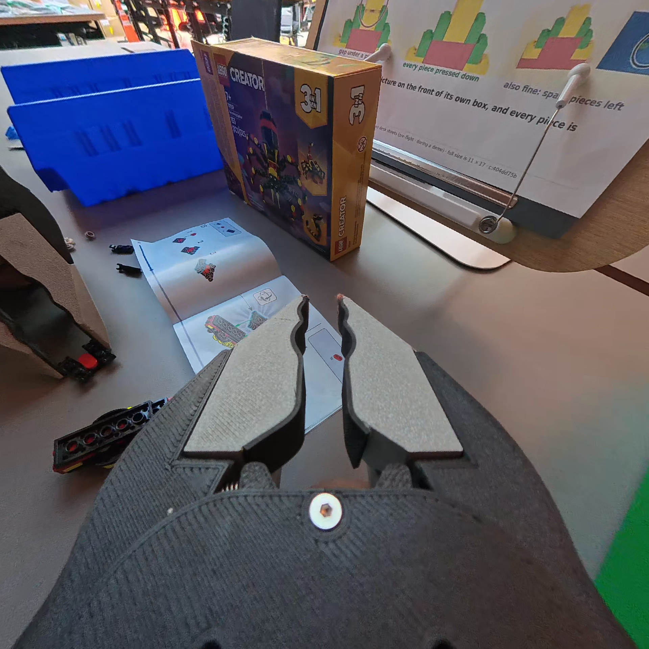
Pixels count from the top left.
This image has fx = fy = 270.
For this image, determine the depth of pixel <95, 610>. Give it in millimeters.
39 mm.

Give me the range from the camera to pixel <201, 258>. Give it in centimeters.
24.1 cm.

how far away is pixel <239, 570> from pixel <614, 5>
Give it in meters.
0.292 m.

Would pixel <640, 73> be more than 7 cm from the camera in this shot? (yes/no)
Yes.

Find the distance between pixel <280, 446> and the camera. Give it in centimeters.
6.9 cm.

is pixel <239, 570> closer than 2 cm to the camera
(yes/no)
No.

